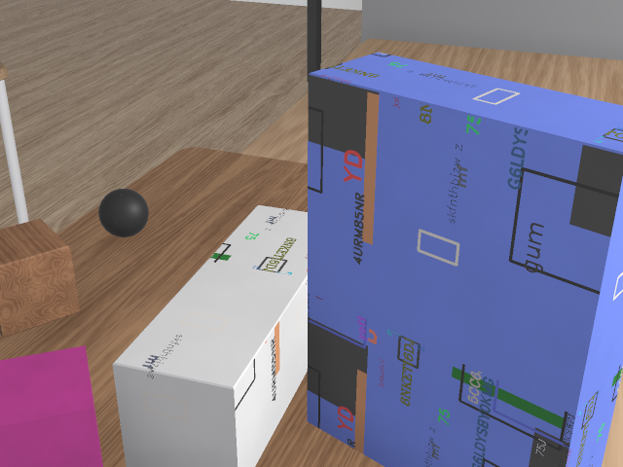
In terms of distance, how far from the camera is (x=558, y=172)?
321mm

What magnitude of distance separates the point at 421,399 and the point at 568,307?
0.11 m

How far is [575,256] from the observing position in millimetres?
329

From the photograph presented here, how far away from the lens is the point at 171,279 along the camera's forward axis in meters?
0.65

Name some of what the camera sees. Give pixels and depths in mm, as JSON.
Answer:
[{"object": "block", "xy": [36, 412], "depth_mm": 414}, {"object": "ball", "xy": [124, 212], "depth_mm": 687}, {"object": "cube", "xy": [22, 276], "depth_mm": 565}, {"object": "box", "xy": [472, 263], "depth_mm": 366}]

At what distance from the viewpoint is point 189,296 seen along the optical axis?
48.4cm

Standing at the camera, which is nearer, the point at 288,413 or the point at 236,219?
the point at 288,413

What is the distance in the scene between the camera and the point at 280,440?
1.574 feet

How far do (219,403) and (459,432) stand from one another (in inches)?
4.89

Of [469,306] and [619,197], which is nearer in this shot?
[619,197]

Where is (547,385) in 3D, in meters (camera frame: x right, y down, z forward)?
(0.107, 0.069, 0.362)

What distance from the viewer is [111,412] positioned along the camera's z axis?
50.3 cm

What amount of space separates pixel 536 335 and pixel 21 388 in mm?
268

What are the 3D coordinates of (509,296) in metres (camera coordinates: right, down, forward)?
(0.089, 0.028, 0.359)

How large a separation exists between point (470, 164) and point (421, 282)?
2.79 inches

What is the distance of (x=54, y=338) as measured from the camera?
0.57m

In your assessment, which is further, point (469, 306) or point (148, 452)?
point (148, 452)

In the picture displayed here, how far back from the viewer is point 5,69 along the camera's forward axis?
2.08 metres
